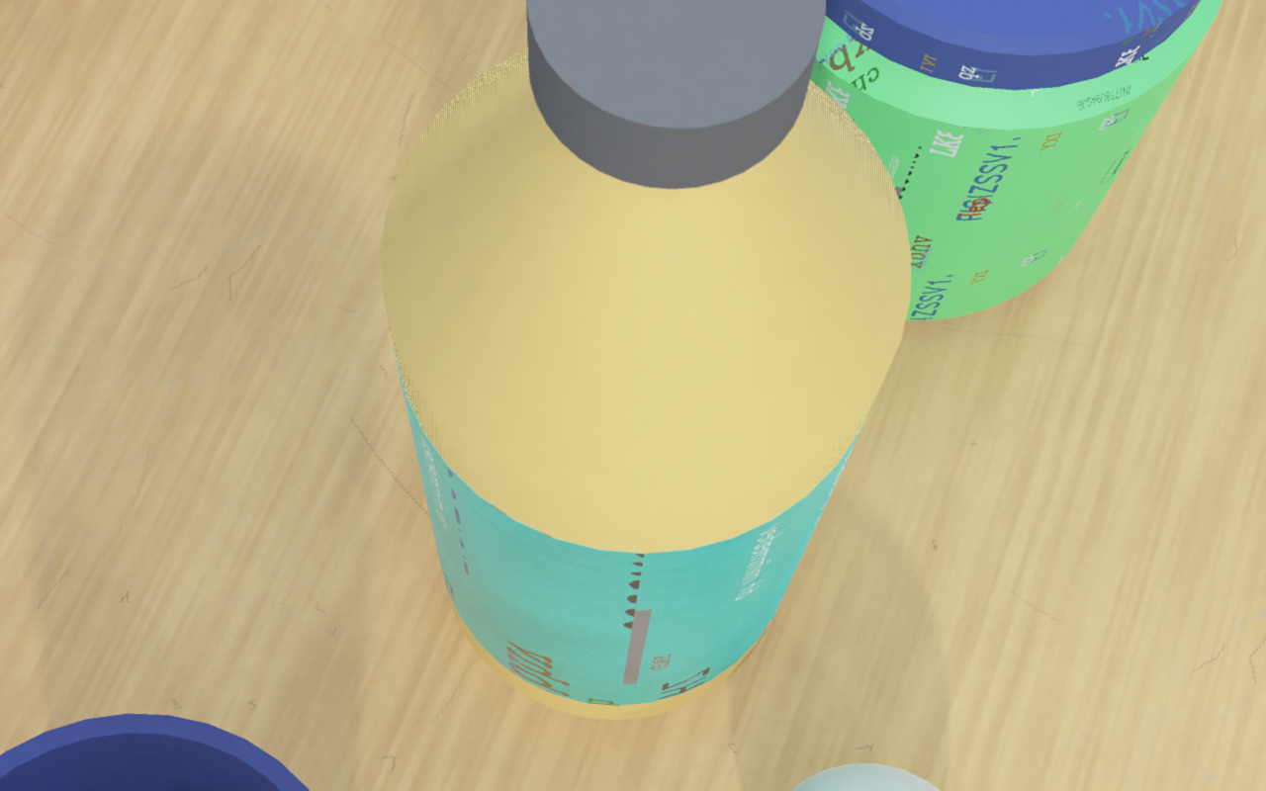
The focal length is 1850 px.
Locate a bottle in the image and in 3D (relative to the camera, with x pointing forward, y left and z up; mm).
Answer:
[638, 337], at (212, -1, 7)

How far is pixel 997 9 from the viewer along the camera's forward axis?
296 mm

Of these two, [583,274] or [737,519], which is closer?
[583,274]

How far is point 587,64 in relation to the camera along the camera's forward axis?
0.182 meters

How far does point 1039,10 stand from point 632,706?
14.8 centimetres

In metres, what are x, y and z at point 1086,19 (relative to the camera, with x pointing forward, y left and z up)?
(0.296, -0.072, 0.060)

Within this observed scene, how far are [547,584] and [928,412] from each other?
13.8 centimetres

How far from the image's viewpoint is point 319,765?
35.7 centimetres

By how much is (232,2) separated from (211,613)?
140 mm

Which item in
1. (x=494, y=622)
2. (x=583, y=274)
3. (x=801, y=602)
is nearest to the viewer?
(x=583, y=274)

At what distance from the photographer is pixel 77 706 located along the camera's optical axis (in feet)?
1.179

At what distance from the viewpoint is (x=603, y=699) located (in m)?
0.344

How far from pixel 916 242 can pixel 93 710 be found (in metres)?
0.183

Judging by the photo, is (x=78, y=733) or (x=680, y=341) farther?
(x=78, y=733)

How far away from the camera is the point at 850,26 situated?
1.003 feet

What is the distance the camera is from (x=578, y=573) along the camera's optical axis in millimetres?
263

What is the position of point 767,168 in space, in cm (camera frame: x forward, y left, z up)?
(20.3, -1.5, 2.5)

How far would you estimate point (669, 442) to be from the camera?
0.223 meters
